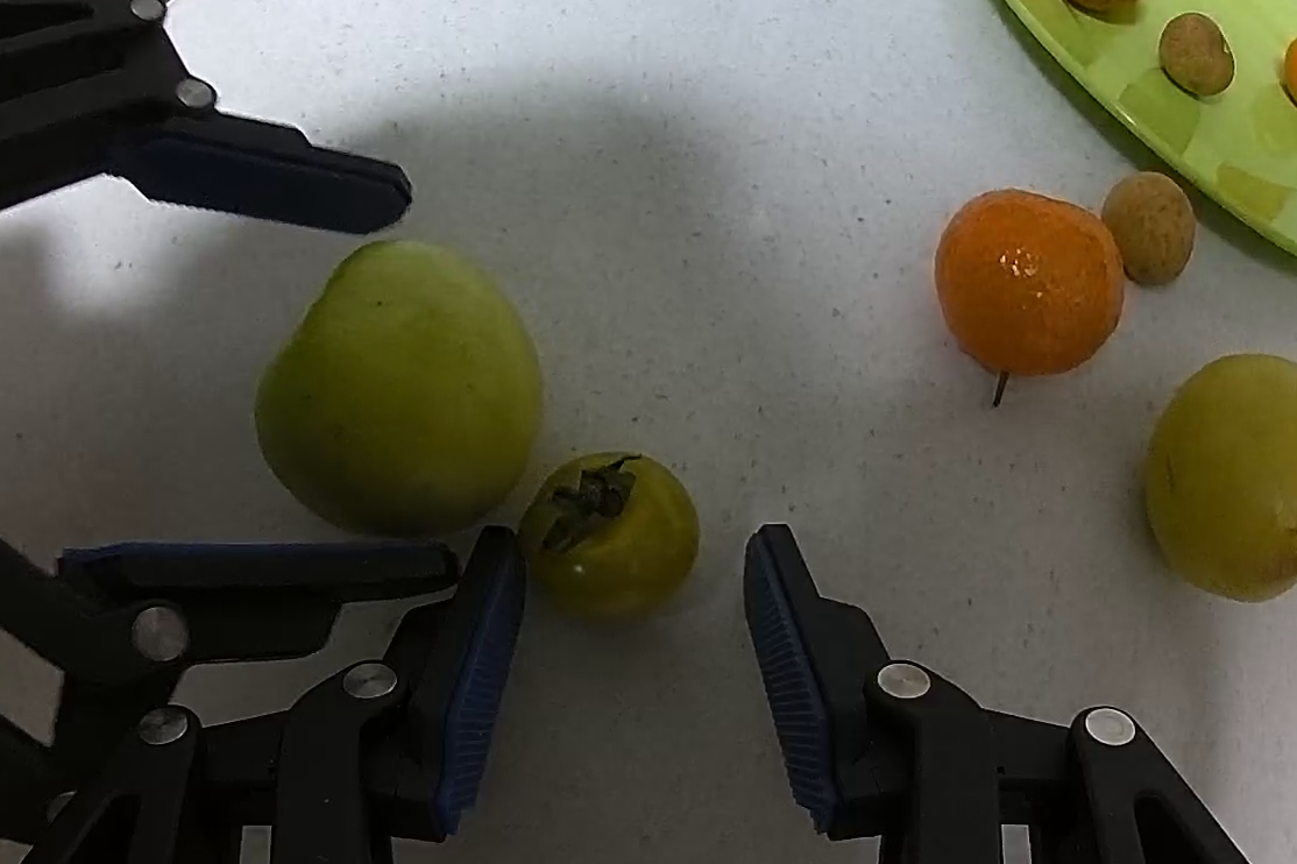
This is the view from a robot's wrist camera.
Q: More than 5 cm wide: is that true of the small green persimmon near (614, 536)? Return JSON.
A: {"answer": false}
